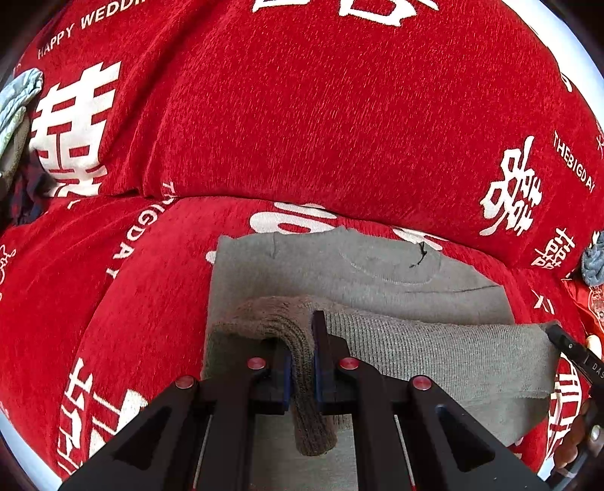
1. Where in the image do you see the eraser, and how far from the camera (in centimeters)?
No eraser visible.
2. Find a small grey knit garment. Give the pixel, then the depth in centimeters.
(378, 264), 29.4 cm
3. Give the pixel coordinates of the sofa cover.
(340, 132)
